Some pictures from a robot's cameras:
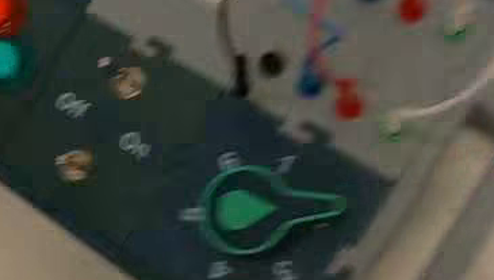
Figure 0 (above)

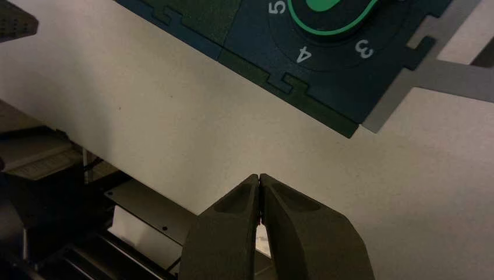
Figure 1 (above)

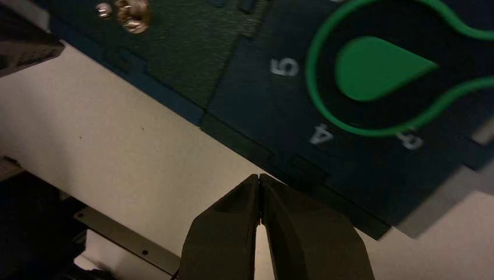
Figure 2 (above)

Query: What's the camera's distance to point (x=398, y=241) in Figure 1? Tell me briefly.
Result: I'd estimate 232mm.
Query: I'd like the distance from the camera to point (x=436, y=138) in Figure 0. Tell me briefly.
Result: Maybe 282mm.
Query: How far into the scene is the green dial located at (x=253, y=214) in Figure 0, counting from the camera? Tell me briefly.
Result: It's about 284mm away.
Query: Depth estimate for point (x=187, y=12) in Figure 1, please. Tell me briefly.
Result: 169mm, roughly.
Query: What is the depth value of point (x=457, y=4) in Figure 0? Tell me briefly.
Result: The depth is 297mm.
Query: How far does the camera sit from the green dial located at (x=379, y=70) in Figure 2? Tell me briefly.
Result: 88mm.
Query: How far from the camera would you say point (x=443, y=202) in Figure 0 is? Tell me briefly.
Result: 351mm, roughly.
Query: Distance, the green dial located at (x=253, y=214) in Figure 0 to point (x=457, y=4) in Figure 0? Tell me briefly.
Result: I get 142mm.
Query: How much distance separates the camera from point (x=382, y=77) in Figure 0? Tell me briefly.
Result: Close to 295mm.
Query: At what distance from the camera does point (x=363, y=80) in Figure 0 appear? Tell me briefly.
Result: 297mm or so.
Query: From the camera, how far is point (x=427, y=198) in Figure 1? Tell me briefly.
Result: Depth: 215mm.
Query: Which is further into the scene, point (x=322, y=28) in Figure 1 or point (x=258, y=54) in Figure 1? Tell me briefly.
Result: Point (x=258, y=54) in Figure 1 is further away.
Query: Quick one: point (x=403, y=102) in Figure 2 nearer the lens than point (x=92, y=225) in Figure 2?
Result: yes
